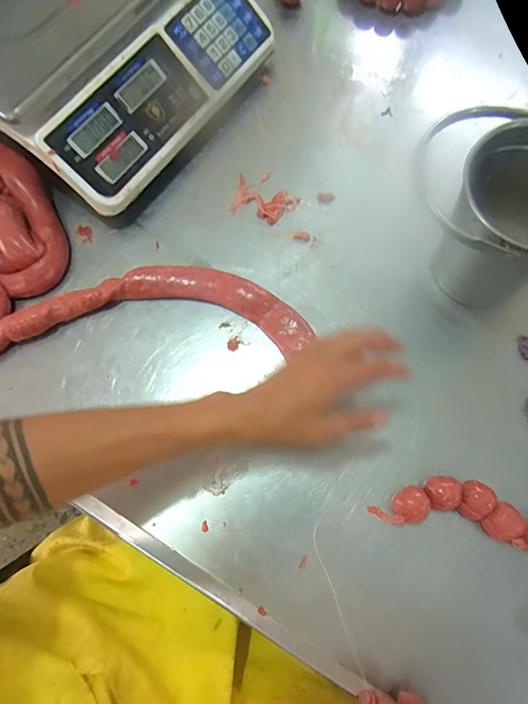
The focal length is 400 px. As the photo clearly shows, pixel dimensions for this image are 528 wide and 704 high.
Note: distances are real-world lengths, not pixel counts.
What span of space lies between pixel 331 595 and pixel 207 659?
138 millimetres

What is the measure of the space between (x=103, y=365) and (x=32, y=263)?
5.65 inches

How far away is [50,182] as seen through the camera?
537 millimetres

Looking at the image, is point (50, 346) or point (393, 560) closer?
point (393, 560)

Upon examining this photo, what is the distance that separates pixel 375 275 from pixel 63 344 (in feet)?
1.219

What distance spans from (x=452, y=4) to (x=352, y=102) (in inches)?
8.54

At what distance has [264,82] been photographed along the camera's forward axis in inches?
22.96

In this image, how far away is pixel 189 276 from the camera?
0.489 m

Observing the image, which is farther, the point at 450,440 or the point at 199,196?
the point at 199,196

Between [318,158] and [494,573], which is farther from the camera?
[318,158]

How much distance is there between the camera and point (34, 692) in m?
0.312

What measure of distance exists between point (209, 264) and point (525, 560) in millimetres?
482

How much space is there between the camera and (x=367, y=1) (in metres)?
0.617

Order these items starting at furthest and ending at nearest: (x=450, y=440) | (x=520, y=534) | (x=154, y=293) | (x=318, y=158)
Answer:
(x=318, y=158) → (x=154, y=293) → (x=450, y=440) → (x=520, y=534)

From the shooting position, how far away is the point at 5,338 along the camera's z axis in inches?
19.55

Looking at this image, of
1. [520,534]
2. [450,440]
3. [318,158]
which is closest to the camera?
[520,534]

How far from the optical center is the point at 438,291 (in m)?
0.467

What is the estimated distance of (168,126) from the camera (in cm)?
52.2

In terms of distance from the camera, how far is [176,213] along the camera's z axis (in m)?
0.539

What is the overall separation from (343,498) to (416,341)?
203 millimetres

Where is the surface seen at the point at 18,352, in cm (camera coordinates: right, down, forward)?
(-27.5, 0.7, 49.4)

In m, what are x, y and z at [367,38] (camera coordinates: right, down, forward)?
(0.151, -0.426, 0.609)

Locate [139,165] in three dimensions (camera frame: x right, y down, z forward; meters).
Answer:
(-0.138, -0.207, 0.514)
